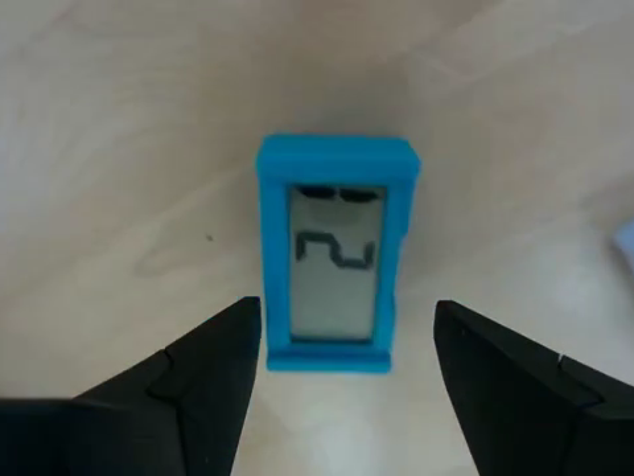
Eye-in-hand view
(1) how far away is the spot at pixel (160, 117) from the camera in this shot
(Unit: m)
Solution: It's roughly 0.101 m from the lens.
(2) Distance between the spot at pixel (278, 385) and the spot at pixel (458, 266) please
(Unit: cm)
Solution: Close to 7.1 cm.
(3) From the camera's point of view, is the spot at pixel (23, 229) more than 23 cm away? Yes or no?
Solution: No.
